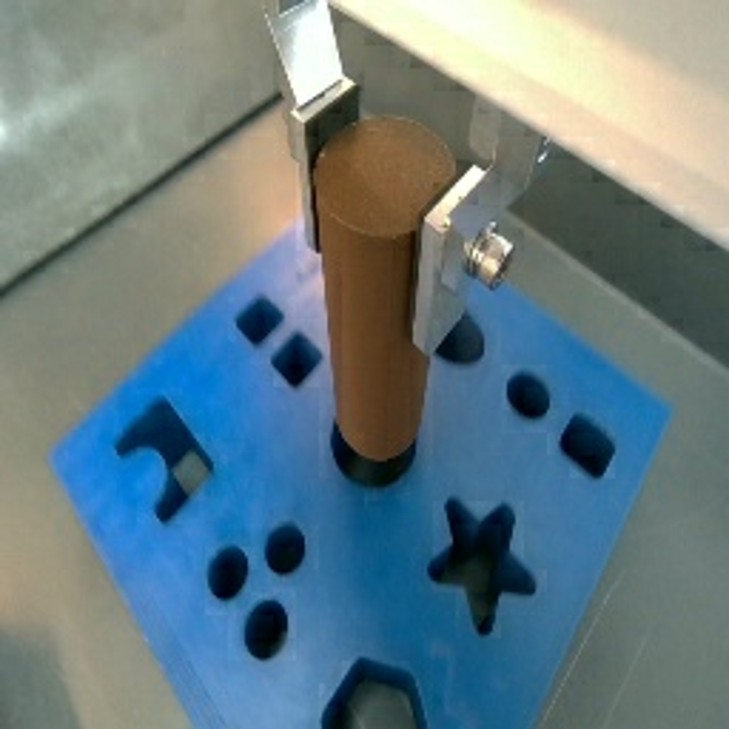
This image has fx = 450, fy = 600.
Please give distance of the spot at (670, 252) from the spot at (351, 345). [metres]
0.256 metres
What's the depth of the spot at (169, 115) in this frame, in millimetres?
399 millimetres
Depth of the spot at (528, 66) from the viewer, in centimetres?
7.6 centimetres
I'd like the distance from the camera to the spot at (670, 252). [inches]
11.3 inches
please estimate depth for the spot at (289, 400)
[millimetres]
236 millimetres
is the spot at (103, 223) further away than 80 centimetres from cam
no
